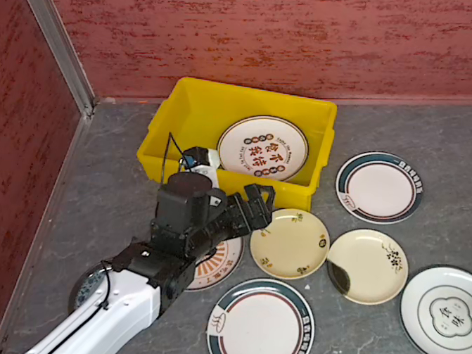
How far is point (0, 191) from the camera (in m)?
0.938
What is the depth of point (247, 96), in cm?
120.4
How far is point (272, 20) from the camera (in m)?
1.096
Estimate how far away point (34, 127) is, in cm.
105.3
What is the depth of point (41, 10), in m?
1.057
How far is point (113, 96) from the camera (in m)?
1.277
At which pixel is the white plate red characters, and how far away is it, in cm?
(262, 147), 113.0 cm
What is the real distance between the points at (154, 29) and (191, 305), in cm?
59.9
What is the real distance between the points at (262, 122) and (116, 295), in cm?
66.1
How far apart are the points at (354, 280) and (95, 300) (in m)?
0.521
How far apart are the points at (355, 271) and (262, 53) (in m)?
0.536
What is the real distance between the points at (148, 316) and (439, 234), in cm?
62.5
